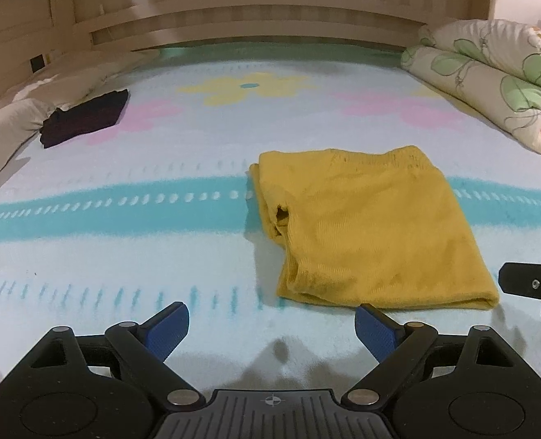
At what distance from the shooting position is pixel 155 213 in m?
0.332

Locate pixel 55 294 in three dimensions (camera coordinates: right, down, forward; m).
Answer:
(-0.203, 0.066, 0.234)

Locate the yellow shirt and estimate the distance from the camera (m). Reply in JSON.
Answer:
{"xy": [362, 226], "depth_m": 0.283}

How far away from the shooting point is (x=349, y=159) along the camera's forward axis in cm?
38.3

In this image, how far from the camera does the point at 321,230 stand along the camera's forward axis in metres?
0.279

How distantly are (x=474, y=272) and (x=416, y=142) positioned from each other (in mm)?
308

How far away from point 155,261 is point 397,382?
259mm

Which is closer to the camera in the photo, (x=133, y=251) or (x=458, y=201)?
(x=133, y=251)

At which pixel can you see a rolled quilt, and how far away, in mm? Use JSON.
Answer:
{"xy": [513, 100], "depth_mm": 505}

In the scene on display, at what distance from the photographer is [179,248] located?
0.293 m

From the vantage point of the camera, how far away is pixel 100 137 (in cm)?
50.8

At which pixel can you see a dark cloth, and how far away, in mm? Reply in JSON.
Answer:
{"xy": [85, 118], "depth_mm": 571}

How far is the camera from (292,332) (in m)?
0.226

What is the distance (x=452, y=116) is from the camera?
1.955 ft

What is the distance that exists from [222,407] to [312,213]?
0.252 m

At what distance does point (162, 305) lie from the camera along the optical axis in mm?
243

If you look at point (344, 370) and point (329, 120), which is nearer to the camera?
point (344, 370)

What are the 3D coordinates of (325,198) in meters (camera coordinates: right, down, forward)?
(0.057, -0.023, 0.320)

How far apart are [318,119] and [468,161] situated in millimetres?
273

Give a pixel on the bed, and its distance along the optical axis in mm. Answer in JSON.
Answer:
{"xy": [112, 251], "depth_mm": 283}

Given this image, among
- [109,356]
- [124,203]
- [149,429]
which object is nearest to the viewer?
[149,429]
